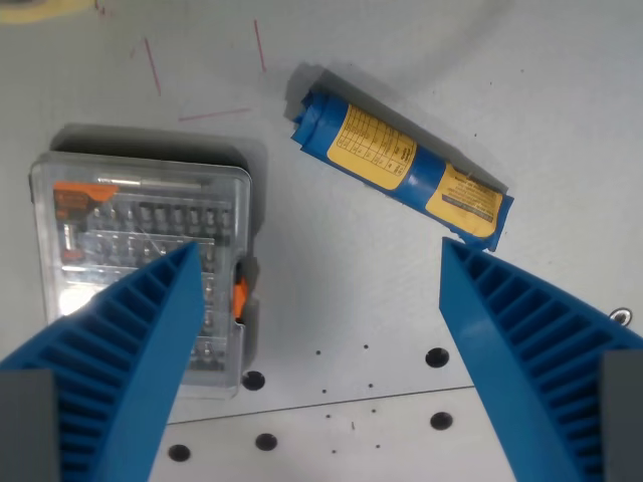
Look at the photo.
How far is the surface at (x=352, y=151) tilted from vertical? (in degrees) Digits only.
74

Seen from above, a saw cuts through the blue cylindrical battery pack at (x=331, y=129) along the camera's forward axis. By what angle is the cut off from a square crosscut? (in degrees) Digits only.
30

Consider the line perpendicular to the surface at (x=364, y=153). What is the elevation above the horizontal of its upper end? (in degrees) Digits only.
79

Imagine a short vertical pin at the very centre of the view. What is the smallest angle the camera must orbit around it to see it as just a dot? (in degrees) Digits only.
23

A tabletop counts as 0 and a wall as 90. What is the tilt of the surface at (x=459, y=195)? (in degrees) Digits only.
11

